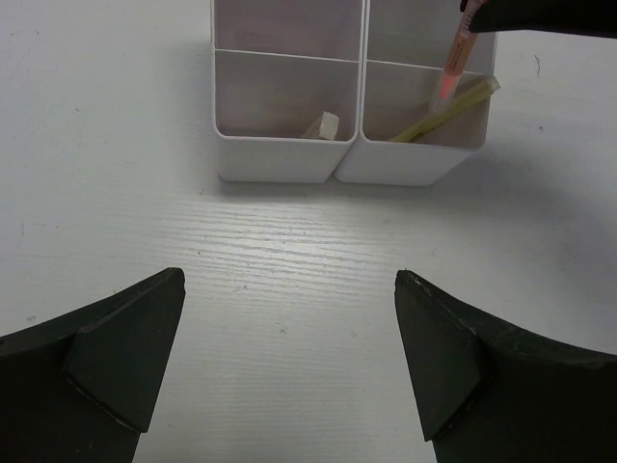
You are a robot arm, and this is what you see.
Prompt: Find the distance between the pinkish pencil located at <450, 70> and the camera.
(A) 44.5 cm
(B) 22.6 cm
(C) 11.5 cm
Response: B

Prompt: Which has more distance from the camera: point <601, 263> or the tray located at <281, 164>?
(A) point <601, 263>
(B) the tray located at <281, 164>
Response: A

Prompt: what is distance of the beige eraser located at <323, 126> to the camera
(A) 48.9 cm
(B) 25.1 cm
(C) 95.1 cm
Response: B

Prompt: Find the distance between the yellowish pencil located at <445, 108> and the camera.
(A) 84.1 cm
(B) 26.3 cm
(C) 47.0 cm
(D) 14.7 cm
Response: B

